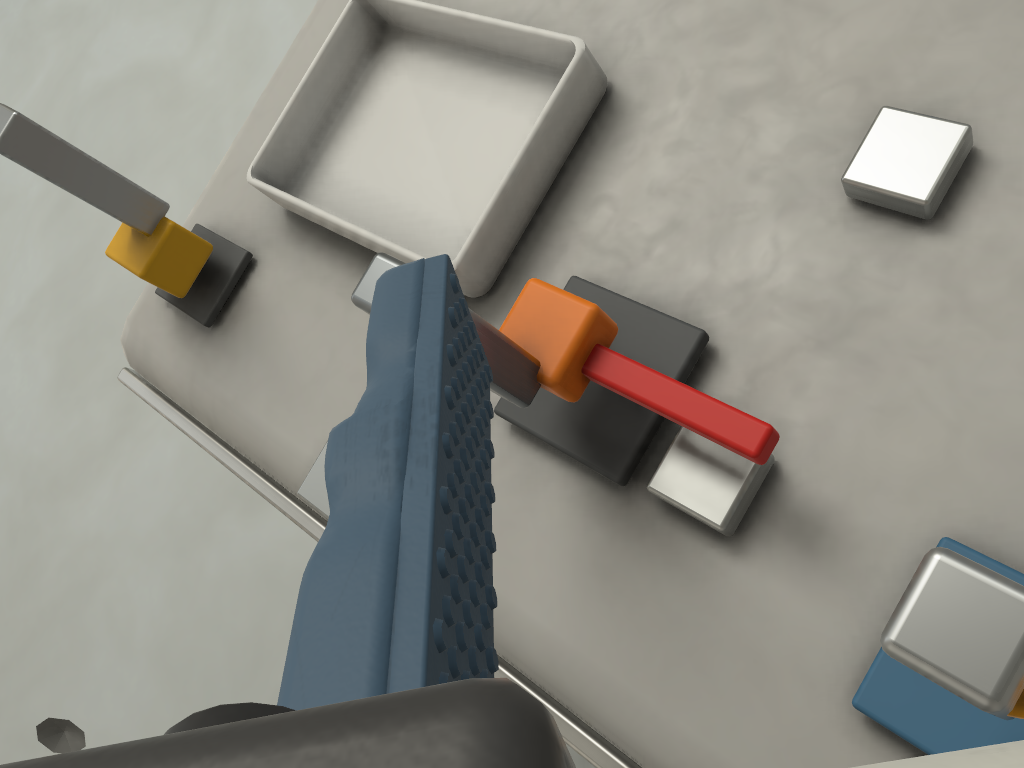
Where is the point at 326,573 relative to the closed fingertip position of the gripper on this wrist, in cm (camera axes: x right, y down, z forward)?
(-1.2, 2.9, -5.0)

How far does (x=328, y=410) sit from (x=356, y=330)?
62 mm

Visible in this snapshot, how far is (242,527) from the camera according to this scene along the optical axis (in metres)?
1.782

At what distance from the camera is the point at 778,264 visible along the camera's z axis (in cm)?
52.1

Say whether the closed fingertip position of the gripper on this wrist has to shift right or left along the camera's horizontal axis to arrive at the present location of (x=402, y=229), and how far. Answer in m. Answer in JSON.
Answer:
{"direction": "left", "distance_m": 0.075}

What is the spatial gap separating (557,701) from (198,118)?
2115 mm

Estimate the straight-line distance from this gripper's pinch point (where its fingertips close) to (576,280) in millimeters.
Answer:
432

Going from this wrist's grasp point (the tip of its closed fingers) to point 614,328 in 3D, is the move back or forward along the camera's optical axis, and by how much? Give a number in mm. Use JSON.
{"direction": "forward", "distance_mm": 349}

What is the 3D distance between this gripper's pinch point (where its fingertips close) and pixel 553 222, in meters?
0.483

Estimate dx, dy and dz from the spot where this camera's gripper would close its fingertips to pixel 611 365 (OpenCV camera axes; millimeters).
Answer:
(57, 2, 331)

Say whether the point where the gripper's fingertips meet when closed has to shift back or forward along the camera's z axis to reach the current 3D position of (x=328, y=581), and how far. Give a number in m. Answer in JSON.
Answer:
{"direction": "back", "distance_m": 0.051}

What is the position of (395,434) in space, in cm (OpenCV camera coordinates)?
(-1.3, 0.6, 9.9)

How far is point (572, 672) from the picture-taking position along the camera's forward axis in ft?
1.659

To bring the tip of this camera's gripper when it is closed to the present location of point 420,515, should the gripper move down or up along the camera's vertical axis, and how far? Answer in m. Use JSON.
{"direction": "down", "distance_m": 0.024}

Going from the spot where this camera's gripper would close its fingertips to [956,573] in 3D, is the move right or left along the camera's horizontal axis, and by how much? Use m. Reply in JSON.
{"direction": "right", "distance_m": 0.111}

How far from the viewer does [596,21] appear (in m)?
0.647

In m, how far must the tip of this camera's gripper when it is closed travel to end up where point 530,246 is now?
0.482

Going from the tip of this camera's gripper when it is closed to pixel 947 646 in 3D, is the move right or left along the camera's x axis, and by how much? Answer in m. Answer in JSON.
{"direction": "right", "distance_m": 0.107}

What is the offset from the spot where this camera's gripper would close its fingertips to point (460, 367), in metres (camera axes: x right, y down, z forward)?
(-0.001, 0.009, -0.017)

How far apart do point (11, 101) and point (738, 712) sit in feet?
10.090
